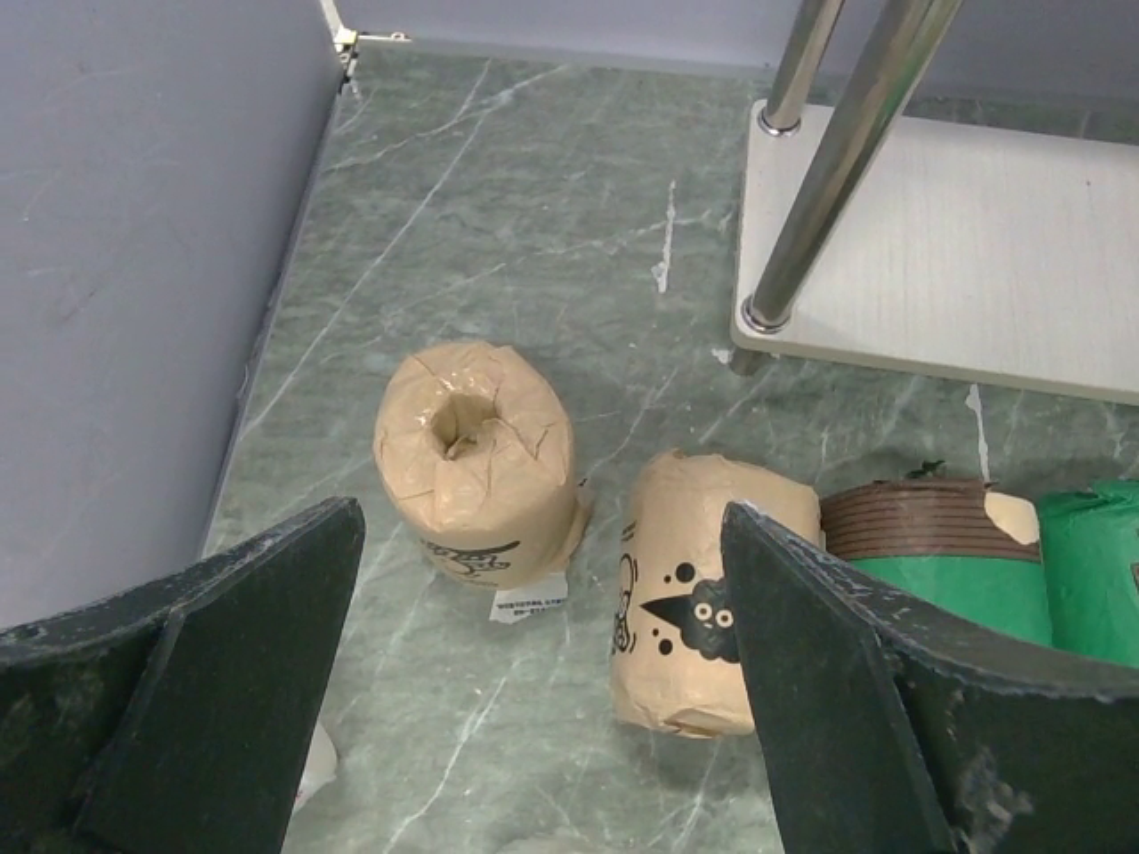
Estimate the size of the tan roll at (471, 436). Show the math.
Real span: about 14.6 cm
Edge pixels: (441, 345), (521, 584)
Apparent span = sqrt((521 - 441)^2 + (584 - 345)^2) = 252 px
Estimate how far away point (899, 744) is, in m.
0.07
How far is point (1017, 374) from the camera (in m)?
0.42
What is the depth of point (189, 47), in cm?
41.3
